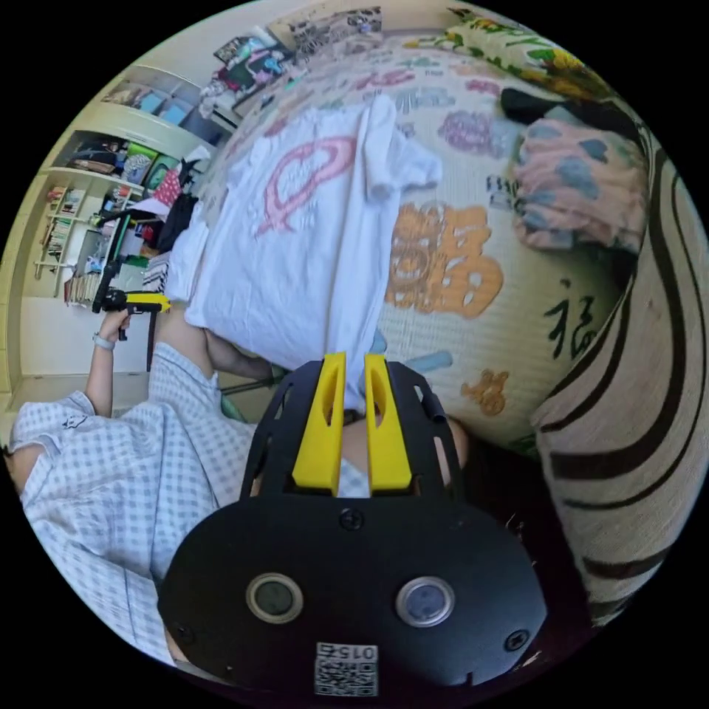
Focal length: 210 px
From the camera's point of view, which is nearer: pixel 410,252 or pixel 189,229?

pixel 410,252

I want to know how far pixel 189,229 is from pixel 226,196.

approx. 17.2 cm

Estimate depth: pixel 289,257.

approx. 34.1 cm

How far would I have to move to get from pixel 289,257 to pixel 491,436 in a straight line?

approx. 43.4 cm

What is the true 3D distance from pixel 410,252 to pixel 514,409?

approx. 24.8 cm

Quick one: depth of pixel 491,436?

approx. 23.5 cm

